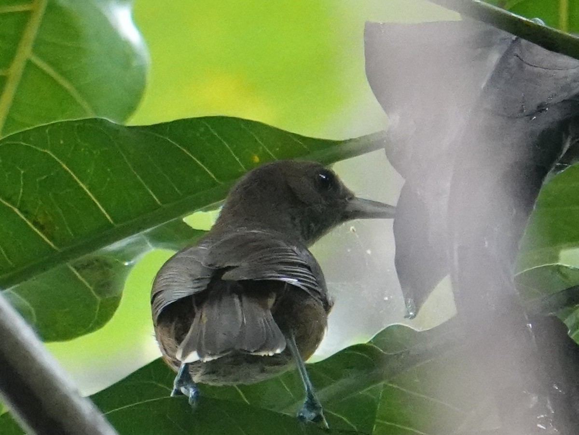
Prompt: Please tell me the depth of the bird located at (255, 283) as seen from the camera. Report lengths in centimeters.
Response: 29 cm

Prompt: Can you tell if the surface at (541, 65) is more than 50 cm away from the camera?
Response: nope

Prompt: Compute the norm of the vector from the bird located at (255, 283) to the surface at (122, 177). Report lengths in centimeters.
Response: 4 cm

Prompt: Find the distance between the surface at (255, 338) and the camera. Report lengths in centimeters.
Response: 26 cm

Prompt: is the surface at (122, 177) closer than 20 cm to the camera
Response: nope

Prompt: Find the real distance, not the image one, between the surface at (364, 202) and the surface at (541, 65). Report lengths in centimeters.
Response: 12 cm

